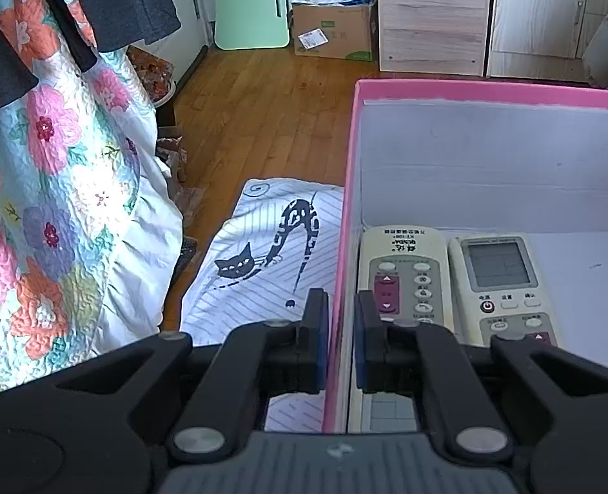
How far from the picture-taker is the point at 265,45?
218.3 centimetres

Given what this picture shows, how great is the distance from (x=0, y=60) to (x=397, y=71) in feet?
5.36

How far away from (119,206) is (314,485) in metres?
1.00

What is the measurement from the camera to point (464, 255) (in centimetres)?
27.0

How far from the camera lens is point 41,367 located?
753mm

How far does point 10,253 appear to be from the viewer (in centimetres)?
64.7

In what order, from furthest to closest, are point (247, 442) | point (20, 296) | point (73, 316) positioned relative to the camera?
point (73, 316), point (20, 296), point (247, 442)

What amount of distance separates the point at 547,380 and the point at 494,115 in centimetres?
19.8

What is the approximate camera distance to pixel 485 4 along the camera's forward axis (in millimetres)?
1596

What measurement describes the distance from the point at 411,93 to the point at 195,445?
0.21 m

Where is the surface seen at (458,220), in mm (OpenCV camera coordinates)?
(96, -16, 291)

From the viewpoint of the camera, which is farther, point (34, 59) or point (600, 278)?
point (34, 59)

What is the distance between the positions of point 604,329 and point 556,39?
1.84m

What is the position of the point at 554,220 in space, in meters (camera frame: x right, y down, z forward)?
(0.161, -0.014, 0.281)

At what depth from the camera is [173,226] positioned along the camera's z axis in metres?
1.10

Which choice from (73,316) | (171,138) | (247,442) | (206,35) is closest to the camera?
(247,442)

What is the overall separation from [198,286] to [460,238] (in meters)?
0.16

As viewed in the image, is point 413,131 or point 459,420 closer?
point 459,420

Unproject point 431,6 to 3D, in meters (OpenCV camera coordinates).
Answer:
(0.488, -0.926, 1.658)

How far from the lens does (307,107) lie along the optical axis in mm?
1786

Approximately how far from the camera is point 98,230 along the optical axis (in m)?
0.94

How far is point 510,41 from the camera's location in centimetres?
168.1

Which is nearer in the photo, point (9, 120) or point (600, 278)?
point (600, 278)
